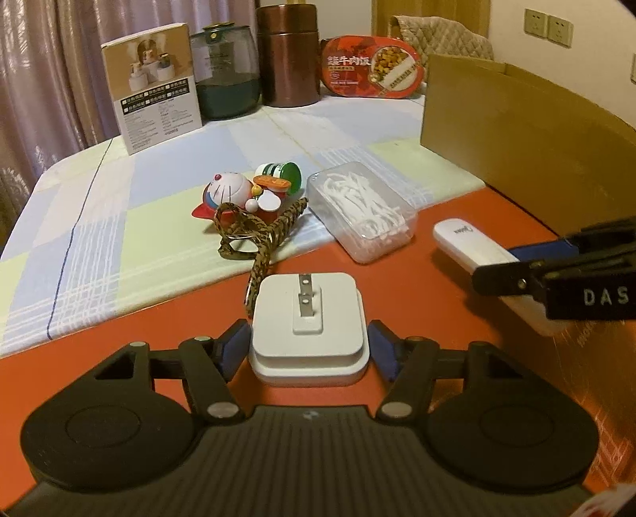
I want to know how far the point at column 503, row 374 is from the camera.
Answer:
7.2 centimeters
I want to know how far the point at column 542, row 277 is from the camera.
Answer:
10.1 centimeters
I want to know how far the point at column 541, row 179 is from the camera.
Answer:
22.3 centimeters
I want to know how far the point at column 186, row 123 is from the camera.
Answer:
40.9 centimeters
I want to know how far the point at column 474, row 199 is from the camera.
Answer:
27.4 centimeters
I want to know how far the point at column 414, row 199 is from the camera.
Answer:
27.0 centimeters
